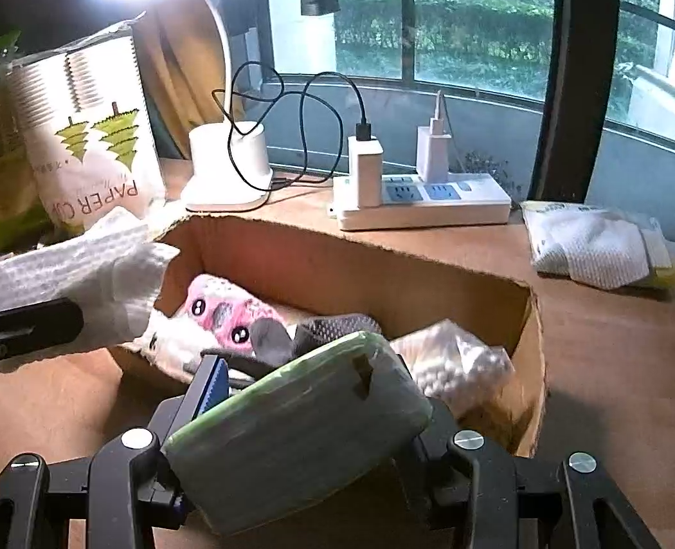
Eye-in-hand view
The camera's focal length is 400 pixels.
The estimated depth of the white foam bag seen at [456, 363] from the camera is 175 millimetres.
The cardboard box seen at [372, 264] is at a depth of 262 millimetres.
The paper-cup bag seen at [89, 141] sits 321 millimetres from the camera.
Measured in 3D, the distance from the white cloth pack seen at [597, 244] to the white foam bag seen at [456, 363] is 248 millimetres.
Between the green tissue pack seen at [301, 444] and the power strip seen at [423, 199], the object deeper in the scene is the power strip.
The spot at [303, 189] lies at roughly 464 millimetres from the camera.
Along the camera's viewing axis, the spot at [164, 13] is 363 millimetres out.
